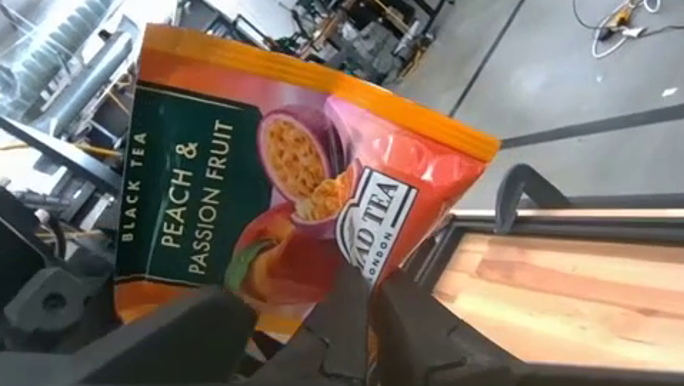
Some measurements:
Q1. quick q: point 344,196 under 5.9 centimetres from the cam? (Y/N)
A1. N.

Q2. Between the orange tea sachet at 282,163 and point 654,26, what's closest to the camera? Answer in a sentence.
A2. Looking at the orange tea sachet at 282,163 and point 654,26, what sits nearer the lens is the orange tea sachet at 282,163.

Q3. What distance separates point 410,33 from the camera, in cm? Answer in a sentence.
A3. The camera sees point 410,33 at a depth of 450.9 centimetres.

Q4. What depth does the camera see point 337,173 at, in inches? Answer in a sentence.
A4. The camera sees point 337,173 at a depth of 4.0 inches.

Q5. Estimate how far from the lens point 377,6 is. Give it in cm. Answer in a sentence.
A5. From the viewpoint of this photo, point 377,6 is 464.4 centimetres away.

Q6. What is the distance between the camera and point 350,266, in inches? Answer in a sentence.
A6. Relative to the camera, point 350,266 sits at a depth of 4.1 inches.

